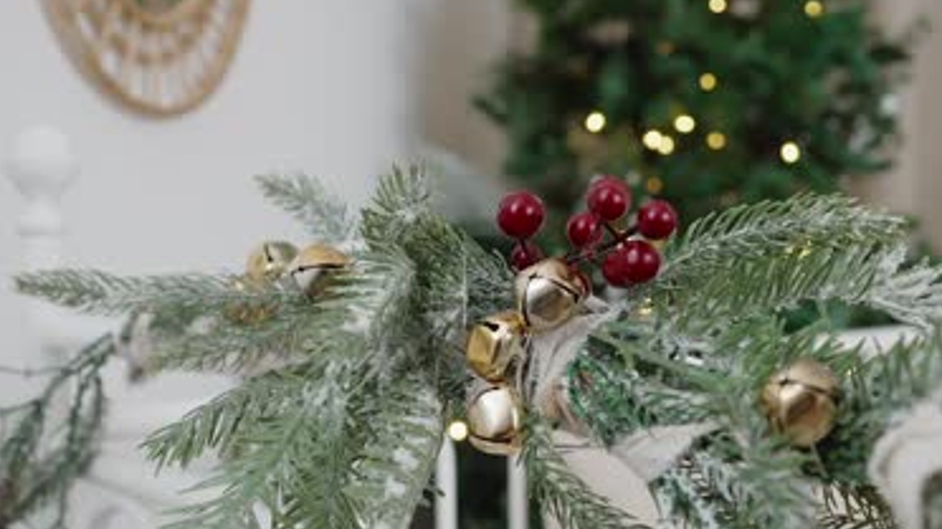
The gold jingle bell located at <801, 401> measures 2.7 cm across.
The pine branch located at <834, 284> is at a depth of 68.2 cm.
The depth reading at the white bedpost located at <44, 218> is 113.5 cm.
